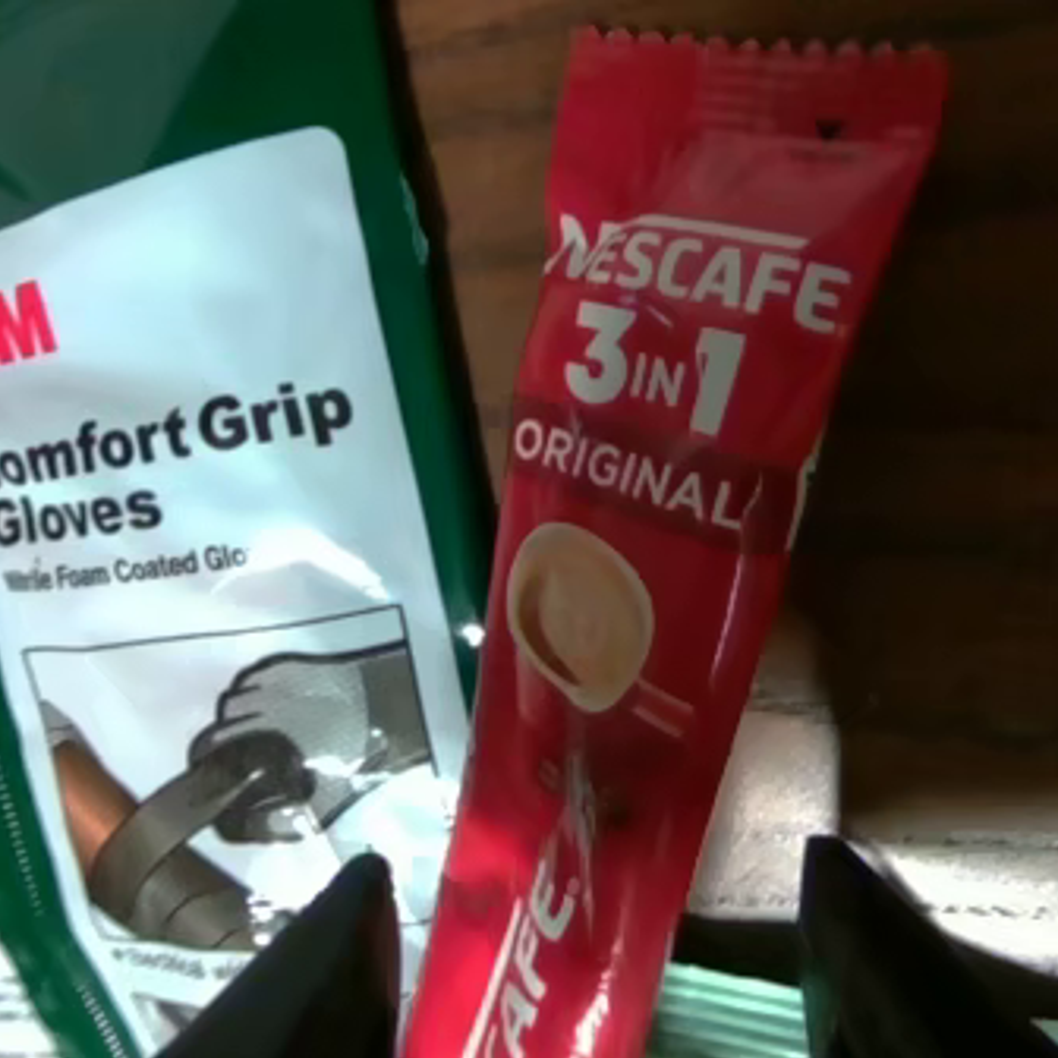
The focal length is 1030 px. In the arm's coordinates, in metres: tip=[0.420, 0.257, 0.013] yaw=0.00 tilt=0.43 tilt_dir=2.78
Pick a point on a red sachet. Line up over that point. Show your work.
Red sachet: pixel (738, 152)
Where the gripper would land: (576, 937)
Error right in the picture ≈ 0.011 m
Error up in the picture ≈ 0.068 m
Picture right, in the arm's axes = (cos(yaw), sin(yaw)) = (cos(0.00), sin(0.00)) = (1.000, 0.000)
Picture up, in the arm's axes = (-sin(yaw), cos(yaw)) = (0.000, 1.000)
Move = error right × picture right + error up × picture up = 0.011 × (1.000, 0.000) + 0.068 × (0.000, 1.000) = (0.011, 0.068) m
Goal = tip + move = (0.420, 0.257) + (0.011, 0.068) = (0.431, 0.325) m
Distance to move = √(0.011² + 0.068²) = 0.069 m
Lined up before moving (within 0.02 m)? 0.069 ≥ 0.02, so no
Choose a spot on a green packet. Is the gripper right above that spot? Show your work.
Green packet: pixel (26, 250)
Where the gripper would land: (576, 937)
Error right in the picture ≈ -0.068 m
Error up in the picture ≈ 0.062 m
Picture right, in the arm's axes = (cos(yaw), sin(yaw)) = (cos(0.00), sin(0.00)) = (1.000, 0.000)
Picture up, in the arm's axes = (-sin(yaw), cos(yaw)) = (0.000, 1.000)
Move = error right × picture right + error up × picture up = -0.068 × (1.000, 0.000) + 0.062 × (0.000, 1.000) = (-0.068, 0.062) m
Goal = tip + move = (0.420, 0.257) + (-0.068, 0.062) = (0.352, 0.319) m
Distance to move = √((-0.068)² + 0.062²) = 0.092 m
Lined up (within 0.02 m)? 0.092 ≥ 0.02, so no
